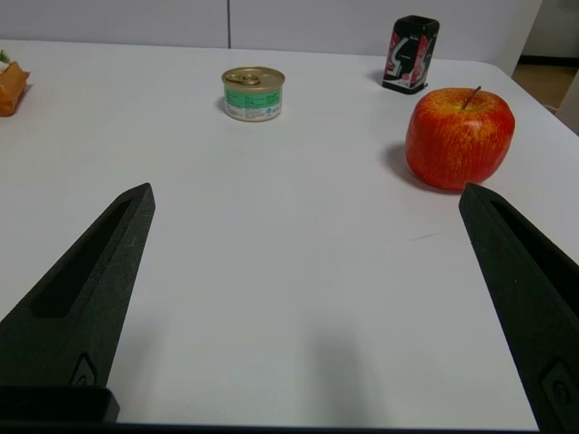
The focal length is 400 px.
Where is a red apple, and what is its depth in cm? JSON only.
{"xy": [459, 138], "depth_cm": 28.9}
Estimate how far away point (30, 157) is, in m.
0.358
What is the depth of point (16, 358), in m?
0.065
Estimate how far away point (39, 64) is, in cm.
53.3
